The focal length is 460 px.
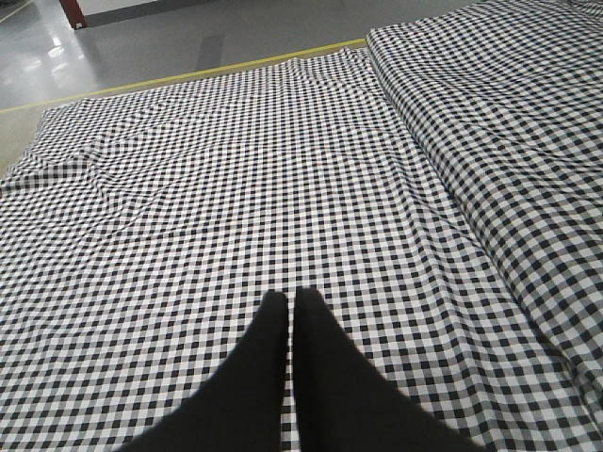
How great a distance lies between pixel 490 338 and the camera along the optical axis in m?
0.563

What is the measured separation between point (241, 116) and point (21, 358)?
0.731 m

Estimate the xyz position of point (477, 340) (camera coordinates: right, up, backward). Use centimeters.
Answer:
(22.2, -16.1, -56.0)

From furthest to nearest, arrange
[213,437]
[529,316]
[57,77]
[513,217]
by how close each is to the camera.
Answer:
1. [57,77]
2. [513,217]
3. [529,316]
4. [213,437]

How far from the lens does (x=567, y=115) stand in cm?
75.6

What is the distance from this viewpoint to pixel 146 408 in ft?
1.896

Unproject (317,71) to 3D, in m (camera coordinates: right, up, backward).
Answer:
(0.074, 0.388, -1.335)

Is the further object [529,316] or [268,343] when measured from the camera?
[529,316]

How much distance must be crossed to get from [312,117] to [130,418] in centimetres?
75.7

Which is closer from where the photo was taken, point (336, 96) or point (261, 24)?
point (336, 96)

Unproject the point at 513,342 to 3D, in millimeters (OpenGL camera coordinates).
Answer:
(261, -160, -551)

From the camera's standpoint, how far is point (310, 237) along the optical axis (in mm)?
769

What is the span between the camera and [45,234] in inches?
36.55

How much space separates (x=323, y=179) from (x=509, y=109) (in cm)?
34.8

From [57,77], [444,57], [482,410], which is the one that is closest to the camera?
[482,410]

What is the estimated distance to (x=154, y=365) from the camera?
0.625 m

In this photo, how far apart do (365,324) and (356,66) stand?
88.9cm

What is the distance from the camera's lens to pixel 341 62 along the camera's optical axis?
134.6cm

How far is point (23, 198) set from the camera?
3.467 feet

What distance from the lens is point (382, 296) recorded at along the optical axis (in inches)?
25.26

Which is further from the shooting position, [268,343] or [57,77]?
[57,77]

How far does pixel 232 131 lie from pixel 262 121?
0.078 metres

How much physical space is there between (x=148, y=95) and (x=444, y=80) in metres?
0.885
